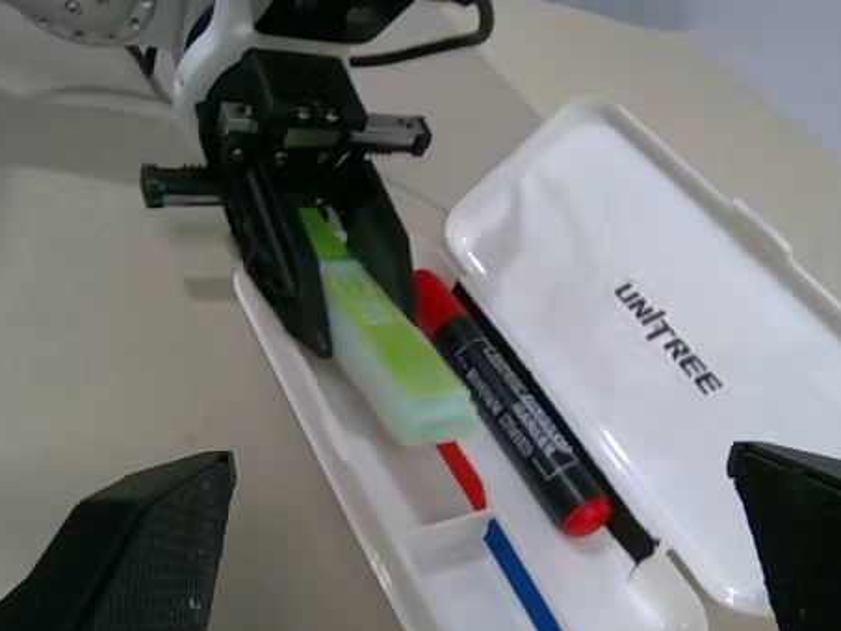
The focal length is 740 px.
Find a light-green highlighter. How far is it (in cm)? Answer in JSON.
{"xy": [392, 364], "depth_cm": 22.3}
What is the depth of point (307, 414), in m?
0.23
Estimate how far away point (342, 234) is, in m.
0.28
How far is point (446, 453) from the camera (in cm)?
24.5
